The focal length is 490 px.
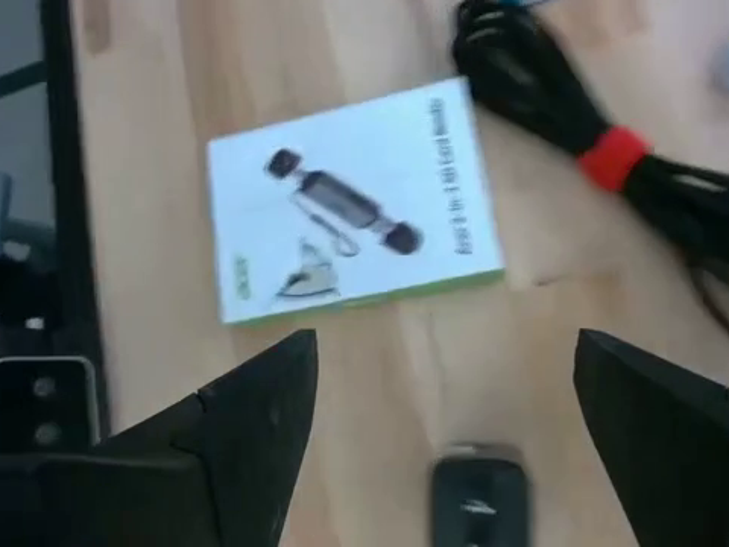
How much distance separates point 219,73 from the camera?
255 millimetres

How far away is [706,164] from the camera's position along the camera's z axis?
18.2cm

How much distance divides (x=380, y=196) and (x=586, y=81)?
0.100 metres

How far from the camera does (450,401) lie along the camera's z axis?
194 mm

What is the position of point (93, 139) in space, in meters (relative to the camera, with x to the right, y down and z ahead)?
(-0.139, -0.069, 0.270)

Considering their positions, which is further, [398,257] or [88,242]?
[88,242]

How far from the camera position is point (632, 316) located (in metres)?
0.181

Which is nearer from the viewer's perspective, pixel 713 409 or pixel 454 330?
pixel 713 409

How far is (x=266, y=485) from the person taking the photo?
0.080 meters

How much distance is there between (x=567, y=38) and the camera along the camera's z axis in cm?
20.8

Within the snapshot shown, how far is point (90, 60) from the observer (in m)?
0.281

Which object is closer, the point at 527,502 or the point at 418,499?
the point at 527,502

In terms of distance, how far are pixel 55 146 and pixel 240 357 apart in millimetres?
158

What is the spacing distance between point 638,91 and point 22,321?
27.8 centimetres

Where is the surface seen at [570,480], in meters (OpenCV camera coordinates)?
(0.076, 0.076, 0.177)

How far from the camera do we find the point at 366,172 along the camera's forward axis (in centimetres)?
20.6

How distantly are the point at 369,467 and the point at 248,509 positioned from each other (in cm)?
13.3

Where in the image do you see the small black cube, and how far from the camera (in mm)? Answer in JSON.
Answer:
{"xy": [477, 494], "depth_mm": 147}

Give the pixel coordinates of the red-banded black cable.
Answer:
(685, 198)
